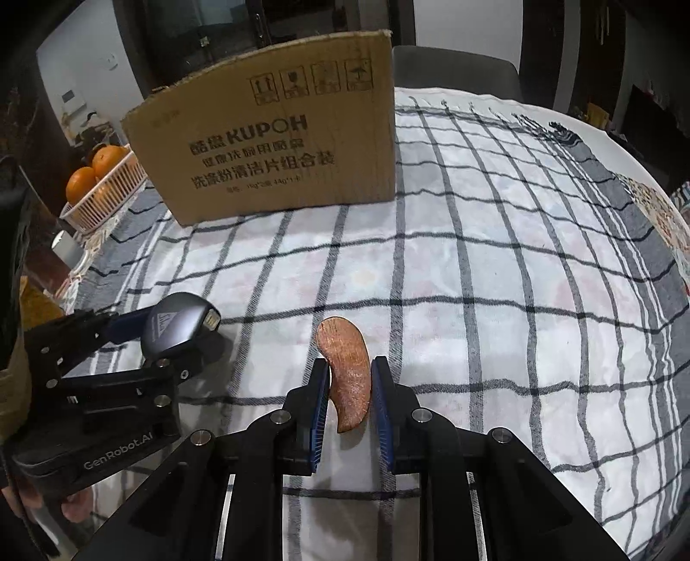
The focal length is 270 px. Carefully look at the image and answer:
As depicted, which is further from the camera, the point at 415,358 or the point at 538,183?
the point at 538,183

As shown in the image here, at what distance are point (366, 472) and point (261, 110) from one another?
0.24 meters

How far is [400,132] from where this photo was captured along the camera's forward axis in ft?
1.03

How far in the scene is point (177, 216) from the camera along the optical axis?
0.23 metres

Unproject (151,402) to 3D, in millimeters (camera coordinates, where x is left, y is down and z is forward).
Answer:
(82, 43, 81)

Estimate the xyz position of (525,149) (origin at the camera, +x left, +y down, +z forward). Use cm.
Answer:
(-25.8, -21.5, 28.0)

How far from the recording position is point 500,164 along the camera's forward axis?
256mm

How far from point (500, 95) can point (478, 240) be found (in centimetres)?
60.2

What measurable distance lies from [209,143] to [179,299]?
128 mm

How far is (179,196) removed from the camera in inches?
8.34

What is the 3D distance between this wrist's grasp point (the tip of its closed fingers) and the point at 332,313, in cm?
5.5

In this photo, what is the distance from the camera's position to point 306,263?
20.2 centimetres

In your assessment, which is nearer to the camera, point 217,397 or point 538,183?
point 217,397

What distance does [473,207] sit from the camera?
217mm

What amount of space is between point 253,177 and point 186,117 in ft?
0.27

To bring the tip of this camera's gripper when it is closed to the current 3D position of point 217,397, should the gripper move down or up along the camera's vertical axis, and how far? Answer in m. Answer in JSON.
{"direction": "down", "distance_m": 0.029}

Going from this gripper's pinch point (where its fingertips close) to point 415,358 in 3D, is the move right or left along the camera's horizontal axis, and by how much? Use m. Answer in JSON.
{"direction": "right", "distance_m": 0.039}

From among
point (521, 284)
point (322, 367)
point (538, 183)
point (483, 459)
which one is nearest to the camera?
point (483, 459)

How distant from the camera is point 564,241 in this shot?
186 millimetres

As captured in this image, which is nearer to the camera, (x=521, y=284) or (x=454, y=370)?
(x=454, y=370)

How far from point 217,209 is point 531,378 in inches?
11.82

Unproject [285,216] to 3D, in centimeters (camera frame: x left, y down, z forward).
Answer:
(5.9, -7.5, 23.5)

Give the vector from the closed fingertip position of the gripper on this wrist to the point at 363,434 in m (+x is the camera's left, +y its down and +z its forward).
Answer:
(-0.007, 0.039, 0.004)

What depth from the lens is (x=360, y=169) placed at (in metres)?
0.20

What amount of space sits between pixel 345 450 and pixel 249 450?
8.1cm

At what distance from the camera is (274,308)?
7.22 inches

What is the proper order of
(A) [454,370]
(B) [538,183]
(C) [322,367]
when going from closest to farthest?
(C) [322,367] < (A) [454,370] < (B) [538,183]
